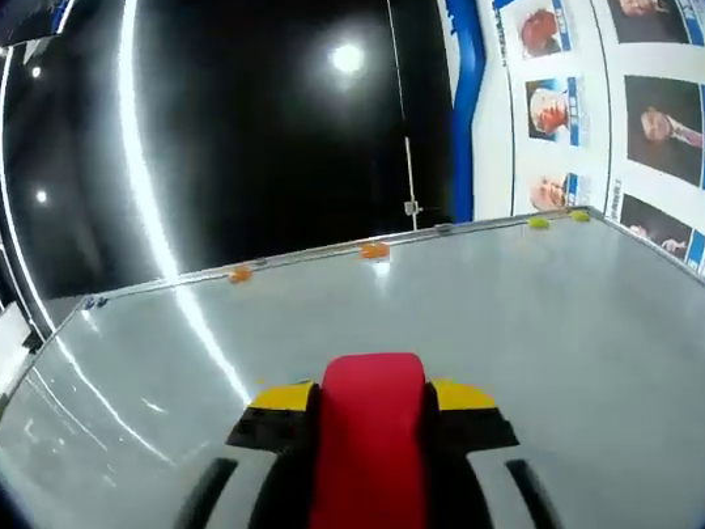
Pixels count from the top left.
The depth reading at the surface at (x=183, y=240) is 1.76 metres.
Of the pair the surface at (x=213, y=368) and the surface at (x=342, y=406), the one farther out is the surface at (x=213, y=368).
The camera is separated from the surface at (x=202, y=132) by 1.44 metres.
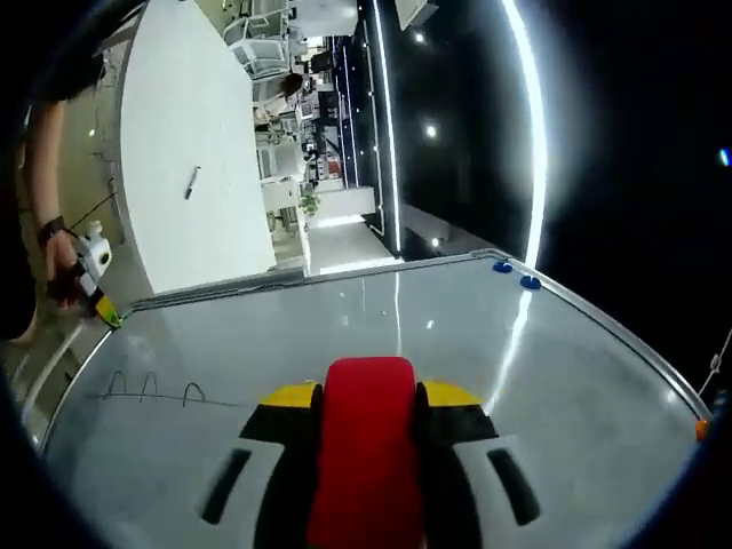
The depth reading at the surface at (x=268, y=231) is 1.38 metres.
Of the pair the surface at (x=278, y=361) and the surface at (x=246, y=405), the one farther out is the surface at (x=278, y=361).
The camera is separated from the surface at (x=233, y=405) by 0.12 metres.
